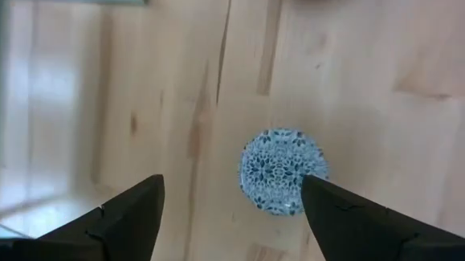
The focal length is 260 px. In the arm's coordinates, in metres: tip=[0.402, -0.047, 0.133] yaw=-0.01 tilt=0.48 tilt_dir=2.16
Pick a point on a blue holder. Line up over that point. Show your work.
Blue holder: at (284, 170)
Spot straight below the gripper: (261, 168)
Error right in the picture ≈ 0.019 m
Error up in the picture ≈ -0.001 m
Picture right, in the arm's axes = (cos(yaw), sin(yaw)) = (cos(-0.01), sin(-0.01)) = (1.000, -0.010)
Picture up, in the arm's axes = (-sin(yaw), cos(yaw)) = (0.010, 1.000)
Move = error right × picture right + error up × picture up = 0.019 × (1.000, -0.010) + (-0.001) × (0.010, 1.000) = (0.019, -0.001) m
Goal = tip + move = (0.402, -0.047) + (0.019, -0.001) = (0.421, -0.048) m
Length of the move = √(0.019² + (-0.001)²) = 0.019 m
Already lined up (within 0.02 m)? 0.019 < 0.02, so yes
